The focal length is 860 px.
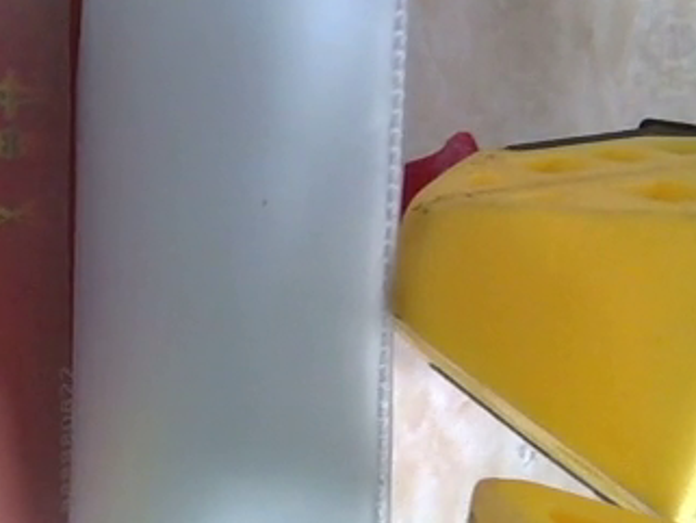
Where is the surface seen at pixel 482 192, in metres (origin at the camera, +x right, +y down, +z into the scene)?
(0.015, -0.008, 0.101)

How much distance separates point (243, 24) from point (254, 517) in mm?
56

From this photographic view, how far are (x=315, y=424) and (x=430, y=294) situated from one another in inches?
0.78

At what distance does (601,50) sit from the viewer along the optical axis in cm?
34.4

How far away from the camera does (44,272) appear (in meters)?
0.108

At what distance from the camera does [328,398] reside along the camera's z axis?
0.099 m

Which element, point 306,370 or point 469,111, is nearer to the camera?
point 306,370

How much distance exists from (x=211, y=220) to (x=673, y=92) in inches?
15.51

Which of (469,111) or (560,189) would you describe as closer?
(560,189)

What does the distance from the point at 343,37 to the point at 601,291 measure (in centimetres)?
3.9

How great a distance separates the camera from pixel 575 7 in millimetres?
317

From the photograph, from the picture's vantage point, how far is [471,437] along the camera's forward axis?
251 millimetres

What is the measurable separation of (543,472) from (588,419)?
8.20 inches

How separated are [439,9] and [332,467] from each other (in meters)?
0.156

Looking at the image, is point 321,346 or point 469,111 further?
point 469,111

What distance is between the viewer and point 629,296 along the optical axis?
0.093 meters

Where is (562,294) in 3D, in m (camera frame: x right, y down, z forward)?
(0.023, 0.003, 0.096)

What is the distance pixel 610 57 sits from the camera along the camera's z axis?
1.156 feet

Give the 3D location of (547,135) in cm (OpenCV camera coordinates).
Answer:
(6.6, -4.2, 29.6)

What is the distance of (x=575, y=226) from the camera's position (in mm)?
95

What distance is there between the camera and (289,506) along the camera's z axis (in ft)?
0.328
